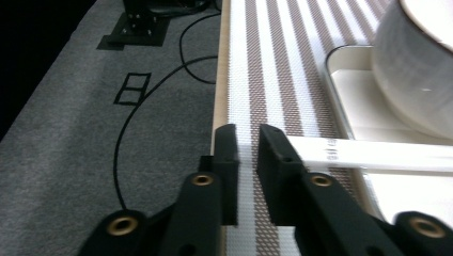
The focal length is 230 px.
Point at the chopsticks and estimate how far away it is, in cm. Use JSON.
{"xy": [374, 156], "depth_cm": 11.6}
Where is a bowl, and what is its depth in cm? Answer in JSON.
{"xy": [422, 68], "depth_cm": 11.0}
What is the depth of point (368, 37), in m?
0.22
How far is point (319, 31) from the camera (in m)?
0.22
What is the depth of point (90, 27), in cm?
141.5
